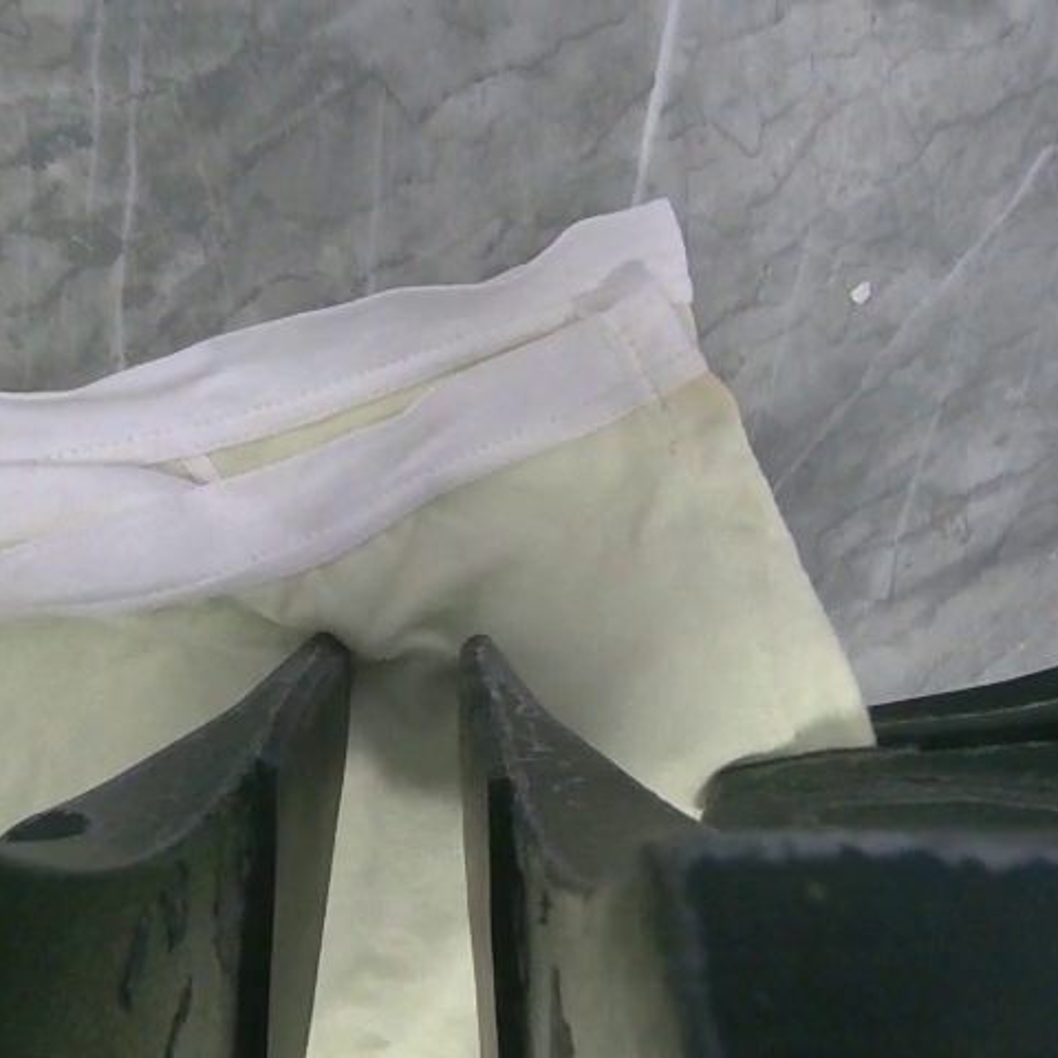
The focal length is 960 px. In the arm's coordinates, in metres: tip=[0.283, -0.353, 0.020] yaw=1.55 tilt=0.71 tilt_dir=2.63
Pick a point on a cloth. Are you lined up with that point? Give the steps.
Cloth: pixel (435, 463)
Going straight down, the gripper lands at: (397, 646)
Offset right in the image ≈ 0.004 m
Offset up in the image ≈ 0.029 m
Image right, in the arm's axes = (cos(yaw), sin(yaw)) = (cos(1.55), sin(1.55)) = (0.021, 1.000)
Image up, in the arm's axes = (-sin(yaw), cos(yaw)) = (-1.000, 0.021)
Move = offset right × image right + offset up × image up = 0.004 × (0.021, 1.000) + 0.029 × (-1.000, 0.021) = (-0.029, 0.005) m
Goal = tip + move = (0.283, -0.353) + (-0.029, 0.005) = (0.254, -0.348) m
Distance to move = √((-0.029)² + 0.005²) = 0.029 m
Lined up (within 0.02 m)? 0.029 ≥ 0.02, so no
